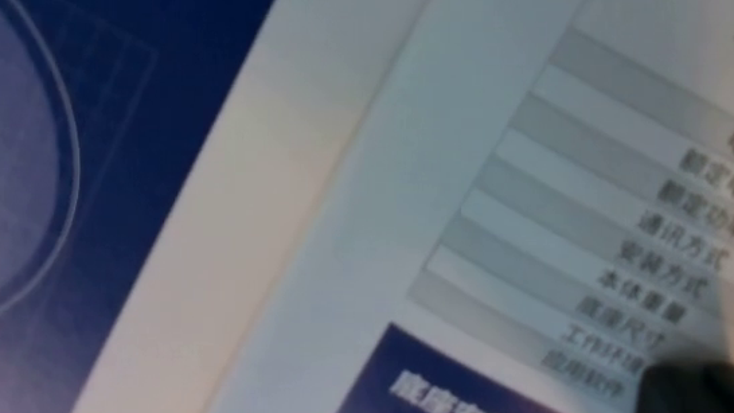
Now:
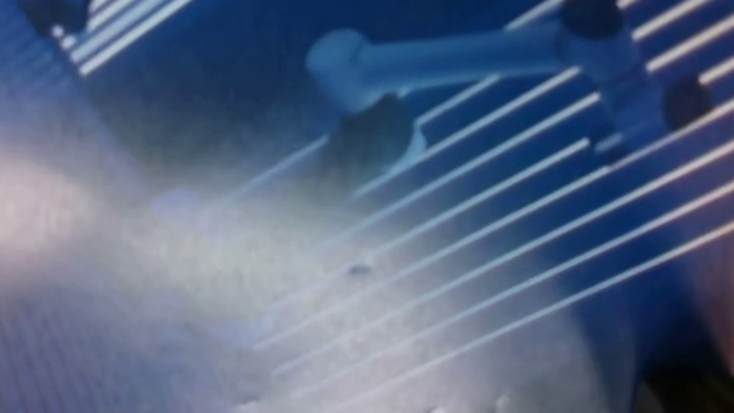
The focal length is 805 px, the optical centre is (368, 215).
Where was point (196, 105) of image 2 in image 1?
out of view
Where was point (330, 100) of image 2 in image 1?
out of view
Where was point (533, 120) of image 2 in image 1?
out of view
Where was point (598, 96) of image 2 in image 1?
out of view
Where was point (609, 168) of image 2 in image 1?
out of view
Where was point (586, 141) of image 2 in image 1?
out of view
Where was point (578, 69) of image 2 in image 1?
out of view
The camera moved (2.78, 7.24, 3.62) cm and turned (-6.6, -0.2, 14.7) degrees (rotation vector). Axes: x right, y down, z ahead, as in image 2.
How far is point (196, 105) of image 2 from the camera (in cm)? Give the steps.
Match in image 1: out of view, so can't triangulate
Estimated depth ≈ 9.3 cm
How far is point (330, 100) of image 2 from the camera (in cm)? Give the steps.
Match in image 1: out of view, so can't triangulate
Estimated depth ≈ 9.1 cm
